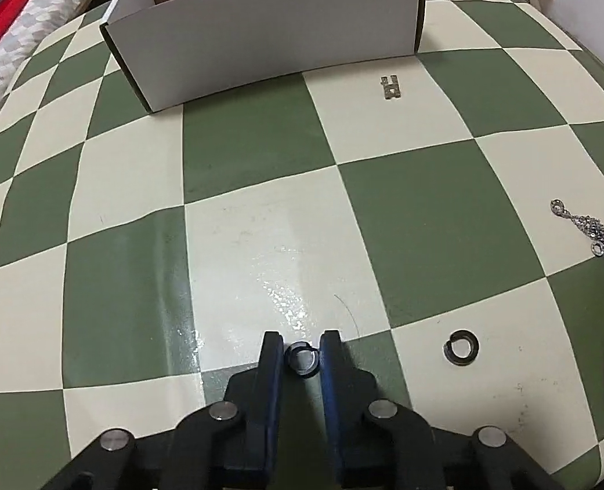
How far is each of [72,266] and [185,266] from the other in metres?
0.069

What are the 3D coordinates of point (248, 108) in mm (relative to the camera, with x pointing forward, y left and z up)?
(190, 31, 78)

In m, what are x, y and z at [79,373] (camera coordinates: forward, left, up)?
(0.133, 0.102, -0.059)

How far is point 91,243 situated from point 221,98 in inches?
4.43

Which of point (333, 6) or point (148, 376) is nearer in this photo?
point (148, 376)

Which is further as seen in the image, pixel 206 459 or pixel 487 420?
pixel 487 420

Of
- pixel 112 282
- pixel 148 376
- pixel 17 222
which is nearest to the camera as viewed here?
pixel 148 376

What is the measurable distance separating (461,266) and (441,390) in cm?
5.1

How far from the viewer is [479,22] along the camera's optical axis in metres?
0.217

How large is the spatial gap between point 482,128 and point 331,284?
120 millimetres

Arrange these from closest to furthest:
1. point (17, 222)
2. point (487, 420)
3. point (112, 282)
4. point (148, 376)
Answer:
point (487, 420)
point (148, 376)
point (112, 282)
point (17, 222)

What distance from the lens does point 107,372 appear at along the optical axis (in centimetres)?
13.3

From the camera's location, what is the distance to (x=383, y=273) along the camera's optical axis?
13.9cm

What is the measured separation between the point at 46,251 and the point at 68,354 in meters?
0.066

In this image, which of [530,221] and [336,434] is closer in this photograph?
[336,434]

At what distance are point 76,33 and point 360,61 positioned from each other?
1.144 feet

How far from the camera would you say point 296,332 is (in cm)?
13.3

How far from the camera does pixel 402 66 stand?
7.67 inches

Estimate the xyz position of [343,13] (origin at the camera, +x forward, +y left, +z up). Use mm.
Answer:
(166, -23, 129)

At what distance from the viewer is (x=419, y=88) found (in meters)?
0.185

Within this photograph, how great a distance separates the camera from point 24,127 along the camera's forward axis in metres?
0.229

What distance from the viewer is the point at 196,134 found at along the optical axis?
0.611 ft

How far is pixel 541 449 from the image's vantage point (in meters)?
0.099
